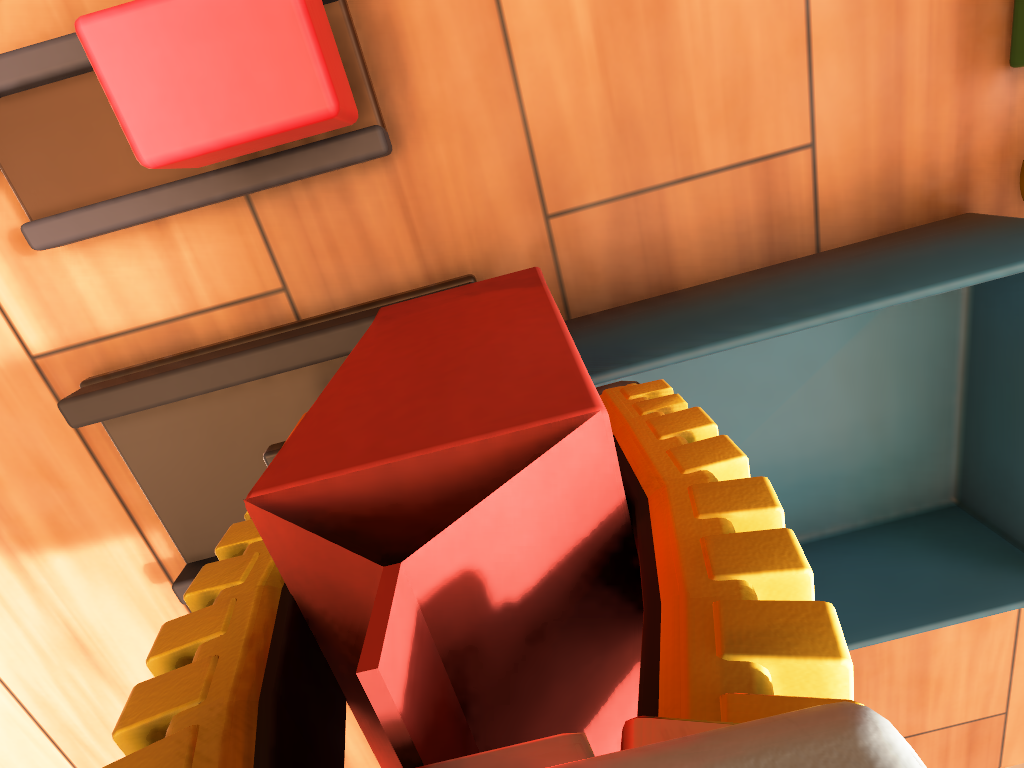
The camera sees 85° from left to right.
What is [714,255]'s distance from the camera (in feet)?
0.92

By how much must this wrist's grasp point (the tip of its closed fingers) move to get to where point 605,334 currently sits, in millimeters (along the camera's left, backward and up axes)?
(-50, -110, 46)

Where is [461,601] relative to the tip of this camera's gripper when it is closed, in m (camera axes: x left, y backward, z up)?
(-0.002, 0.070, -0.003)

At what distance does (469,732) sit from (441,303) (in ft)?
0.42

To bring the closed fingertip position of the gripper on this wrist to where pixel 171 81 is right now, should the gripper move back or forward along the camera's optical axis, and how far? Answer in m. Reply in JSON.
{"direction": "forward", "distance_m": 0.037}

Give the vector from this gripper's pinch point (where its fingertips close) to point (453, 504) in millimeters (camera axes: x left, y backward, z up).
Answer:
(1, 55, 6)

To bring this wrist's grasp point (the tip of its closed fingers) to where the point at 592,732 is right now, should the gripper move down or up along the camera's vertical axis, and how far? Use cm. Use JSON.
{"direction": "down", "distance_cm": 3.3}

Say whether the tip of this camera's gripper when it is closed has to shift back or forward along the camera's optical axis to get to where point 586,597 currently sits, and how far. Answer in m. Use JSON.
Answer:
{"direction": "back", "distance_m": 0.052}

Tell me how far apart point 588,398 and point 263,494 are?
2.09 inches

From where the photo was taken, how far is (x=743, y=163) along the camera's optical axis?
0.866ft

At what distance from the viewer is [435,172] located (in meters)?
0.26

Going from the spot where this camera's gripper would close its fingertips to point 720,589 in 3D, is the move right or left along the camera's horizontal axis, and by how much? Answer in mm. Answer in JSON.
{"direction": "right", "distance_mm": 34}

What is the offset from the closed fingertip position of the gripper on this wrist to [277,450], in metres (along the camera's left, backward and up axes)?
(0.086, -0.087, -0.003)

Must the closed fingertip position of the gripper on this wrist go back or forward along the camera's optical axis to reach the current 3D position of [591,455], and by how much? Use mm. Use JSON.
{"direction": "back", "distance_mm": 55}

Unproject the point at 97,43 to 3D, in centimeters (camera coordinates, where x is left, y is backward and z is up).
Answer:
(12.6, -17.0, 10.3)

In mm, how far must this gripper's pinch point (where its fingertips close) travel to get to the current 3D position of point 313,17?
156

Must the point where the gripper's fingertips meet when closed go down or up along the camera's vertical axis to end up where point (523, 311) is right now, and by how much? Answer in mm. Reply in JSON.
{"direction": "up", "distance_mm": 42}

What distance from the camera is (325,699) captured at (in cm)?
9.3

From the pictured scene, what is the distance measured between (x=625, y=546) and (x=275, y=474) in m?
0.06

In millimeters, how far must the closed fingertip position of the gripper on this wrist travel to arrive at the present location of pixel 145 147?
155
